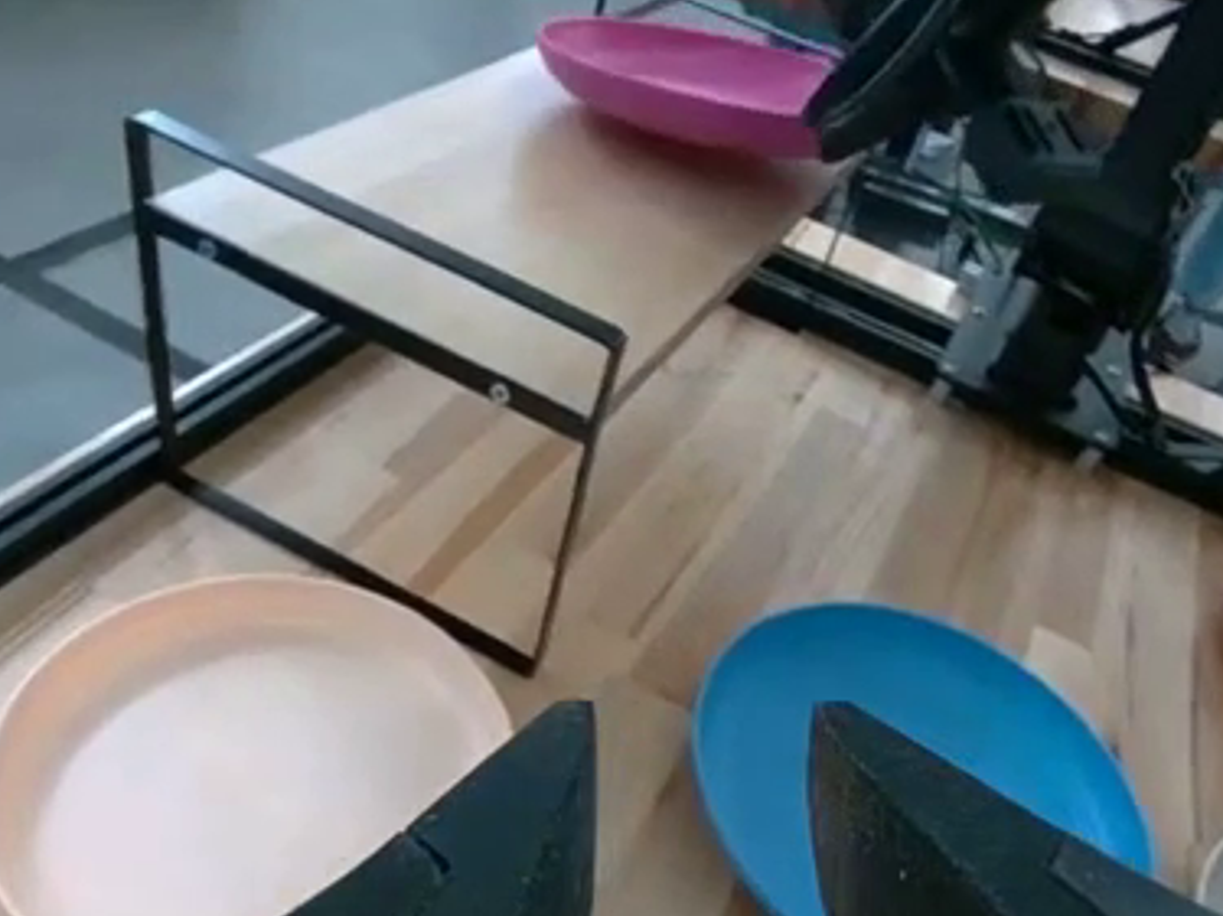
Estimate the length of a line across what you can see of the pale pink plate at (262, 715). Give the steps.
Real span ≈ 18.4 cm
Edge pixels: (3, 905), (405, 610)
Apparent span = √((405 - 3)² + (905 - 610)²) = 499 px
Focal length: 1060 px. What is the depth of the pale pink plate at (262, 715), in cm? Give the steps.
Distance = focal length · real span / apparent span = 1060 · 18.4 / 499 = 39.1 cm
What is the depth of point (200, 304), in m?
2.112
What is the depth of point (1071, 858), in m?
0.071
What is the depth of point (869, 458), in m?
0.659
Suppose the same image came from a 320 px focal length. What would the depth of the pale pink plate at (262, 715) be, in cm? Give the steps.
Distance = focal length · real span / apparent span = 320 · 18.4 / 499 = 11.8 cm
